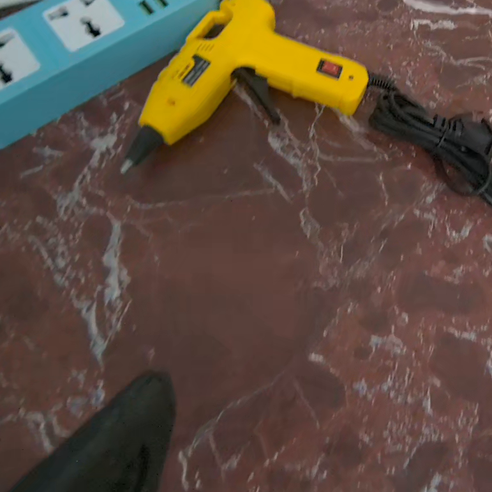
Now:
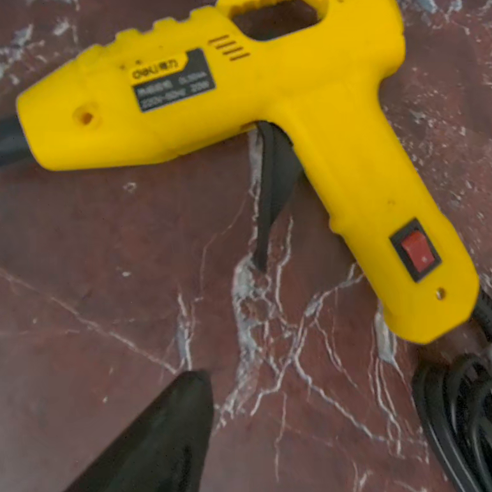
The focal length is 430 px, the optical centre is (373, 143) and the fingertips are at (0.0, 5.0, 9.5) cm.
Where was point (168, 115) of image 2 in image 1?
[200, 84]
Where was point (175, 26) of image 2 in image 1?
[179, 55]
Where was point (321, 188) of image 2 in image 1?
[277, 78]
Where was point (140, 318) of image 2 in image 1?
[244, 181]
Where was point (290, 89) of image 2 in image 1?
[238, 48]
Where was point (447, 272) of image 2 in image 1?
[347, 68]
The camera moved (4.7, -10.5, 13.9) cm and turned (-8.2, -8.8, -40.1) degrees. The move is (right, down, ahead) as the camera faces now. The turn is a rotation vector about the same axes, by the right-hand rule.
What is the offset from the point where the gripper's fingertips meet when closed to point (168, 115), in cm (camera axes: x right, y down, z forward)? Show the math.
In image 1: (200, 84)
Lens distortion: small
With the camera's turn undone = (200, 84) rotated by (8.2, 8.8, 40.1) degrees = (360, -50)
Disparity in x = 360 − 168 = 192 px
Pixels from centre = 360 − 373 = -13 px
Depth = (focal length × move right − pixels from centre × move ahead) ÷ disparity = (430 × 4.7 − (-13) × 13.9) ÷ 192 = (2021 − (-180.7)) ÷ 192 = 2201.7 ÷ 192 = 11.5 cm
Right of the camera = (x − centre x) × depth ÷ focal length = (168 − 373) × 11.5 ÷ 430 = -5.5 cm
Down from the camera = (y − centre y) × depth ÷ focal length = (115 − 143) × 11.5 ÷ 430 = -0.7 cm
From the fingertips = (right, down, depth) − fingertips = (-5.5, -0.7, 11.5) − (0.0, 5.0, 9.5) = (-5.5, -5.7, 2.0) cm
Is that point where the fingertips would close? no
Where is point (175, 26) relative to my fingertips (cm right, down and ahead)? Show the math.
In image 1: (179, 55)
Lens distortion: small
With the camera's turn undone = (179, 55) rotated by (8.2, 8.8, 40.1) degrees = (363, -88)
Disparity in x = 363 − 175 = 188 px
Pixels from centre = 363 − 373 = -10 px
Depth = (focal length × move right − pixels from centre × move ahead) ÷ disparity = (430 × 4.7 − (-10) × 13.9) ÷ 188 = (2021 − (-139)) ÷ 188 = 2160 ÷ 188 = 11.5 cm
Right of the camera ≈ -5.3 cm
Down from the camera ≈ -2.9 cm
From the fingertips = (right, down, depth) − fingertips = (-5.3, -2.9, 11.5) − (0.0, 5.0, 9.5) = (-5.3, -7.9, 2.0) cm
Is that point where the fingertips would close? no
